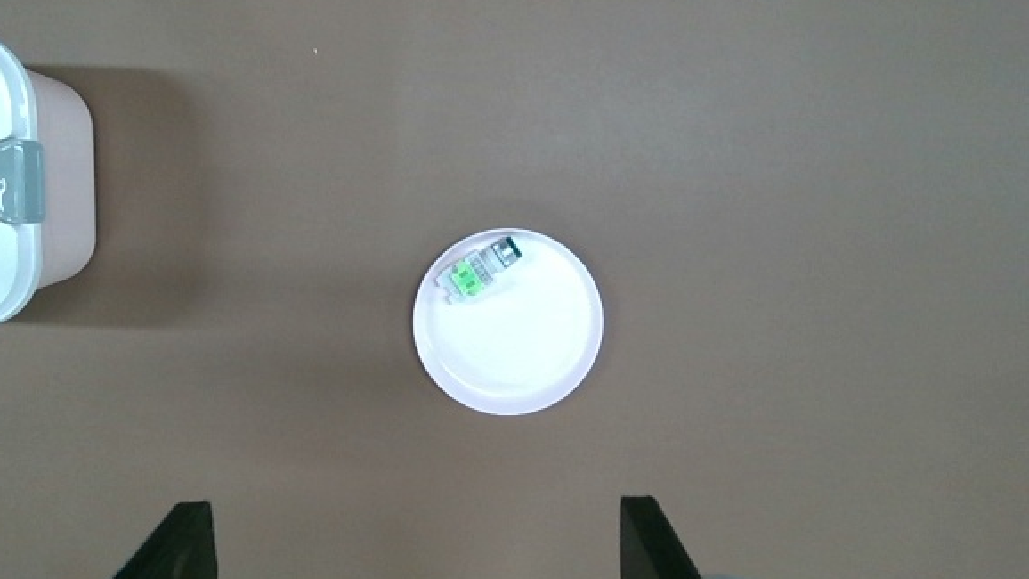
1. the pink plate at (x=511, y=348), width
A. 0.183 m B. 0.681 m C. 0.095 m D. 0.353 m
A.
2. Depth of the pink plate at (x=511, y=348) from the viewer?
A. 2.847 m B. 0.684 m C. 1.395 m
B.
